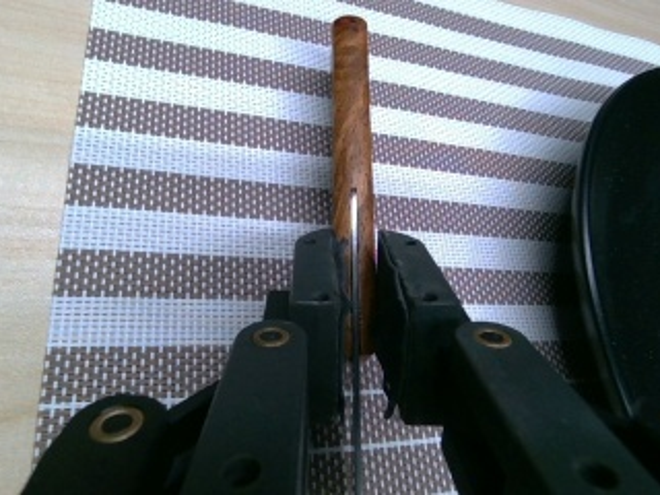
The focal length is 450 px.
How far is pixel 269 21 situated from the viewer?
0.490 feet

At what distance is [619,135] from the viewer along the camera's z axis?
6.13 inches

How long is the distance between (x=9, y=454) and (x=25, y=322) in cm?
2.6

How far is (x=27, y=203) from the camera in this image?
0.103 m

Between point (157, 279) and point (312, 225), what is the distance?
0.143ft

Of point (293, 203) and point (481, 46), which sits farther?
point (481, 46)

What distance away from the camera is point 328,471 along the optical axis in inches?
3.97

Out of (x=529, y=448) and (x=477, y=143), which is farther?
(x=477, y=143)

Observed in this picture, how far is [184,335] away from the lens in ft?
0.341

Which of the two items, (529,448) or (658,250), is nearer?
(529,448)

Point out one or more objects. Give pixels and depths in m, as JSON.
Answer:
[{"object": "knife", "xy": [349, 124], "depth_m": 0.109}]

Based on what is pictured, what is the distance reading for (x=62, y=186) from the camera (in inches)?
4.23

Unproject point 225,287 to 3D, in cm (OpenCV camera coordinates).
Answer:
(-2.6, 1.0, 11.1)

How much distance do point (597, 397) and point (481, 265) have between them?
0.052m

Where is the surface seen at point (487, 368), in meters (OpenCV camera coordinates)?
(0.023, 0.017, 0.065)

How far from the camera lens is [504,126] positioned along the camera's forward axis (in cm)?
16.9

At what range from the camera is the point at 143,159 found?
117mm

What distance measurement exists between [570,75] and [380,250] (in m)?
0.156
